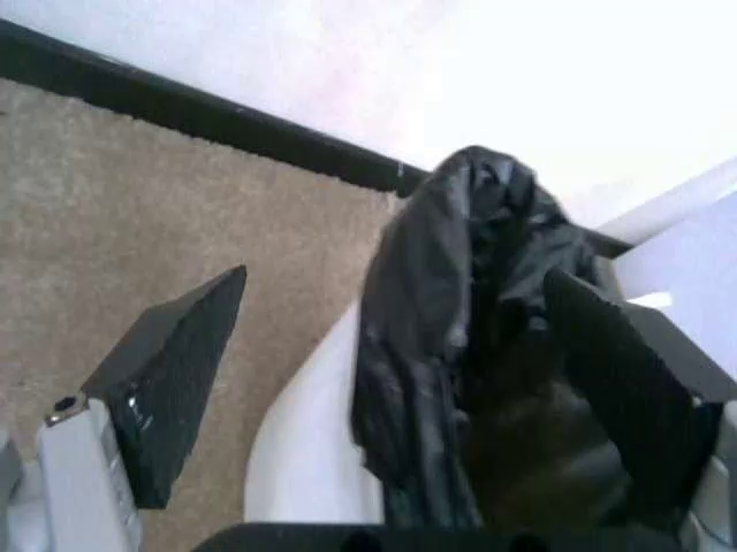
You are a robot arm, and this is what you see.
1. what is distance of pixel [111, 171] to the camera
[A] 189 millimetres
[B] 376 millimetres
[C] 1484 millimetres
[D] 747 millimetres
B
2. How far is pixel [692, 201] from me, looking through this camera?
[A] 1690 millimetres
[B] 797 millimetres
B
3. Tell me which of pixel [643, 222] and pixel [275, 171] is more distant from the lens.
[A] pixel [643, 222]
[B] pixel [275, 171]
A
